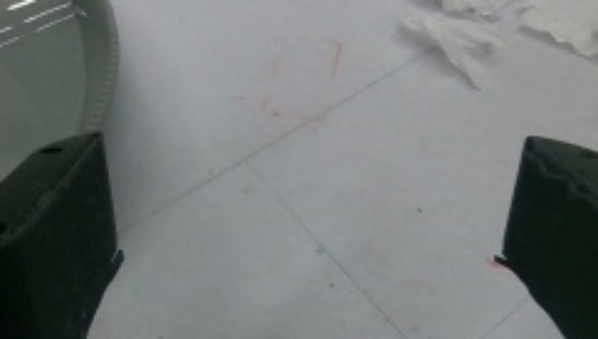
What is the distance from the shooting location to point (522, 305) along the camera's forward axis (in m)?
0.158

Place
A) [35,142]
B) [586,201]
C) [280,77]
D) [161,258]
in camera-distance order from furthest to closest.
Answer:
1. [280,77]
2. [35,142]
3. [161,258]
4. [586,201]

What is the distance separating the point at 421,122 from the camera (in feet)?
0.654

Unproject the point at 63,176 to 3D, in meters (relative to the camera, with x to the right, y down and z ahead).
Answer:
(-0.038, 0.001, 0.086)

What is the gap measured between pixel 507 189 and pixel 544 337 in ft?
0.169

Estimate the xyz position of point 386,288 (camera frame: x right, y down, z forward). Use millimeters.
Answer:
(26, 36, 160)

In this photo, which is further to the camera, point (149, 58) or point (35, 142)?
point (149, 58)

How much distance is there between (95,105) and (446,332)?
0.433ft

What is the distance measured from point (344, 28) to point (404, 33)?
24 mm

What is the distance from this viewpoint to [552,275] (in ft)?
0.308

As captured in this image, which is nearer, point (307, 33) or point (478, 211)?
point (478, 211)

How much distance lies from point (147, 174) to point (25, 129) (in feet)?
0.161

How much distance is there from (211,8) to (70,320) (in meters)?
0.176

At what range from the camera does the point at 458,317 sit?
6.11 inches

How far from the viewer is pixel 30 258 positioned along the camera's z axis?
72 mm

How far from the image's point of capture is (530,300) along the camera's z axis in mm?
159

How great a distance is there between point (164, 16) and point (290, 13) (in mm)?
53

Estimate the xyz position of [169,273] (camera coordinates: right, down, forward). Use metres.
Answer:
(-0.040, 0.032, 0.160)

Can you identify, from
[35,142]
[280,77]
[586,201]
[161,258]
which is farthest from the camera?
[280,77]

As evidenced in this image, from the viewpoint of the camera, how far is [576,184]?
8.8 centimetres

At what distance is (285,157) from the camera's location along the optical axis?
18.8 centimetres

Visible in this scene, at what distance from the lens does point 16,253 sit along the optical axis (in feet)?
0.226

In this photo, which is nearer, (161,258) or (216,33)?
(161,258)
